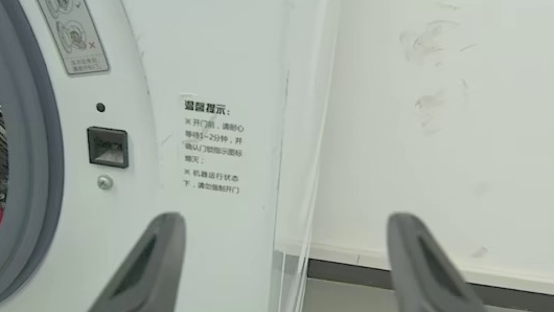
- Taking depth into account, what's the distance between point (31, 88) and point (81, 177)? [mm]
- about 56 millimetres
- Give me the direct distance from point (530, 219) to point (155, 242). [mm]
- about 907 millimetres
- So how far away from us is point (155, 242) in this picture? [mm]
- about 100 millimetres
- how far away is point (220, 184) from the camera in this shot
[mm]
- about 267 millimetres
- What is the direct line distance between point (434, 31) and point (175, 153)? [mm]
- about 651 millimetres
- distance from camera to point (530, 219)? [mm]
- about 877 millimetres
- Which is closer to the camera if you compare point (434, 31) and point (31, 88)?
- point (31, 88)
